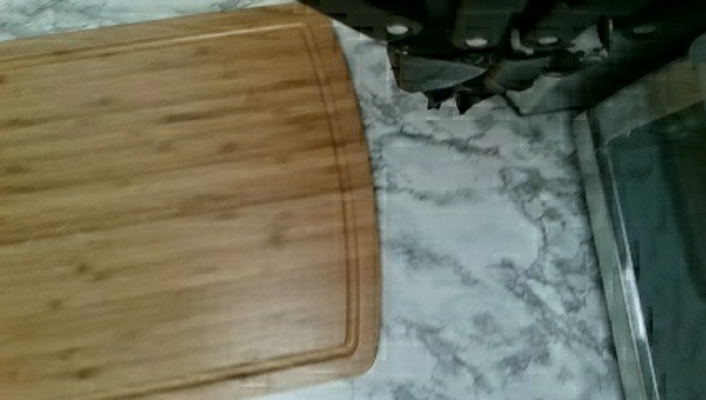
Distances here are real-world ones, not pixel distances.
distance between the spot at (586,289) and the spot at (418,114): 20 cm
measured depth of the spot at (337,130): 41 cm
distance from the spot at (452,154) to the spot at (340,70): 11 cm
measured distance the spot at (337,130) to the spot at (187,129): 12 cm
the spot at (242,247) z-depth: 39 cm
